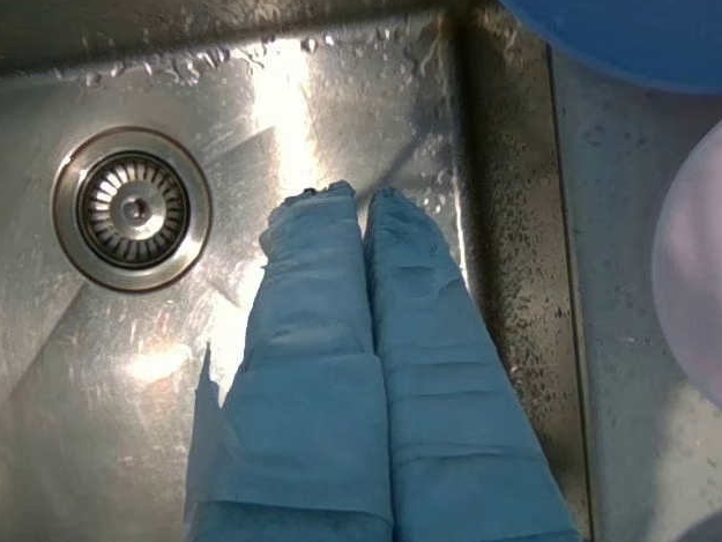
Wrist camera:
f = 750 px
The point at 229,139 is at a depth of 53.6 cm.
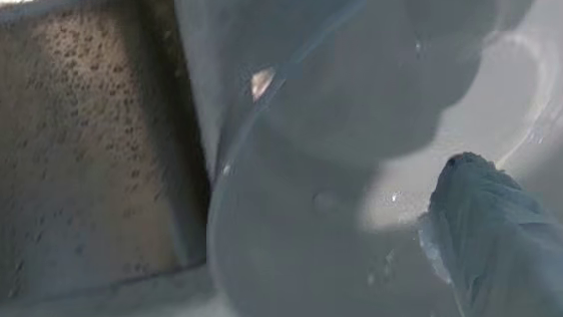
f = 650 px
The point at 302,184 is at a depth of 17.6 cm.
